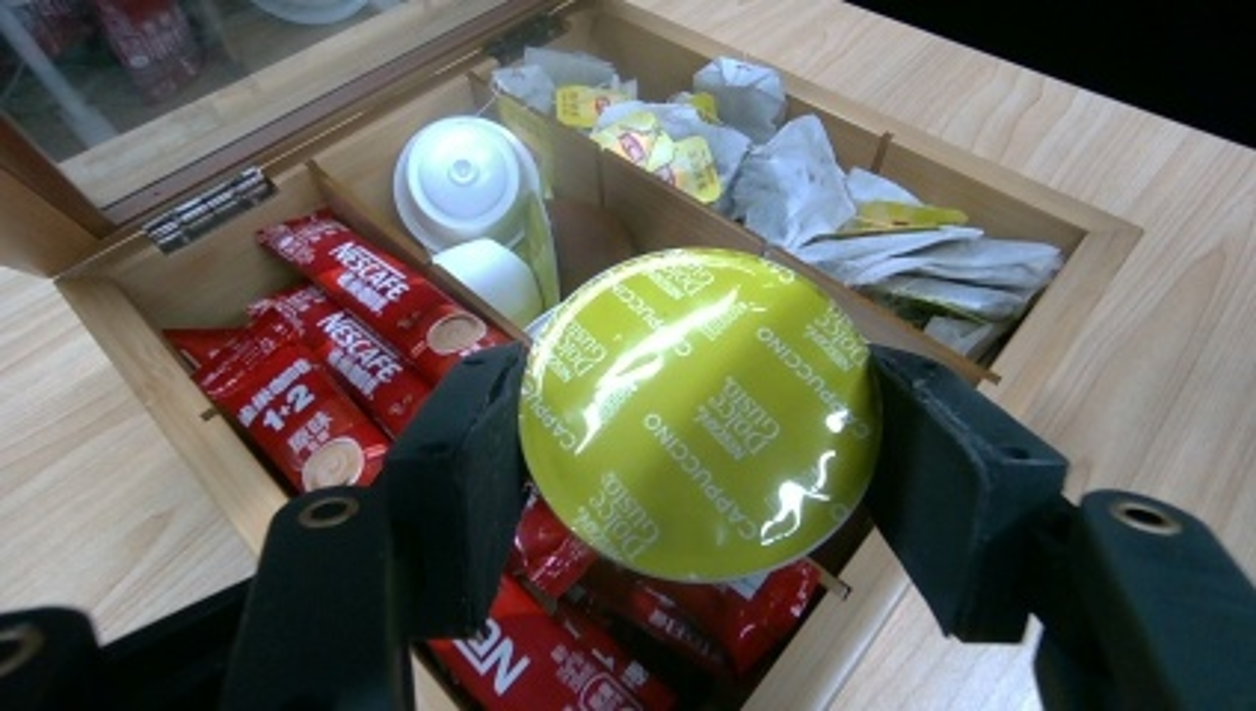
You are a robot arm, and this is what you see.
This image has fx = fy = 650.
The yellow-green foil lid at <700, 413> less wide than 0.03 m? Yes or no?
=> no
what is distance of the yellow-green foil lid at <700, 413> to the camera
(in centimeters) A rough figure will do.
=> 8 cm
